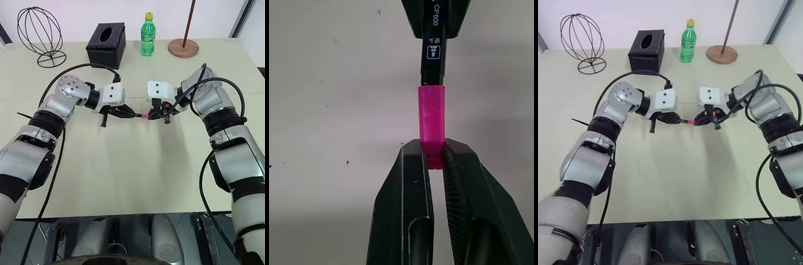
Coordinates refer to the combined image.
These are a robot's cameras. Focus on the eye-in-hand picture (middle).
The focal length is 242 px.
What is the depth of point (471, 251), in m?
0.06
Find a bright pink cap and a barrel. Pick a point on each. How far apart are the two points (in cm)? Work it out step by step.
Bright pink cap: pixel (431, 118), depth ≈ 9.4 cm
Barrel: pixel (434, 60), depth ≈ 9.6 cm
Offset in the image plane ≈ 2.3 cm
Depth offset = 9.6 - 9.4 = 0.2 cm
Total distance = √(offset in the image plane² + depth offset²) = √(2.3² + 0.2²) = 2.3 cm
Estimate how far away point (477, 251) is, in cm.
6.1
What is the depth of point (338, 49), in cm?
18.3
